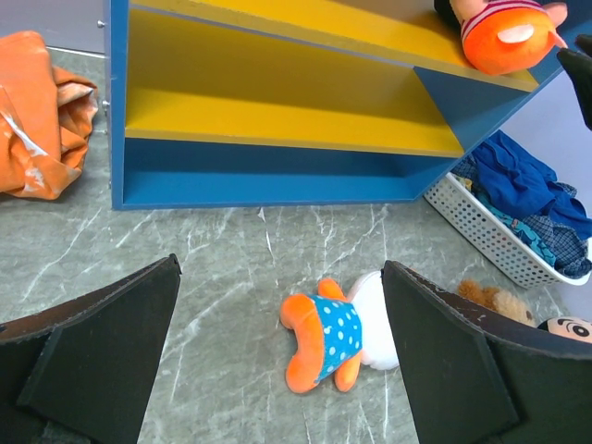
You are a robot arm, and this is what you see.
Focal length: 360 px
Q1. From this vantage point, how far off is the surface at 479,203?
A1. 61.2 cm

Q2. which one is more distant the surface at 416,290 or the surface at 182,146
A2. the surface at 182,146

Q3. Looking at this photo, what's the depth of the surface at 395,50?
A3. 35.0 cm

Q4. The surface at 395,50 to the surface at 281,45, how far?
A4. 22.1 cm

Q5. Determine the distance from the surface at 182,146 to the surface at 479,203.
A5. 49.0 cm

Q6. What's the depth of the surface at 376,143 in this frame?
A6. 48.6 cm

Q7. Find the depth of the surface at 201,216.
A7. 48.7 cm

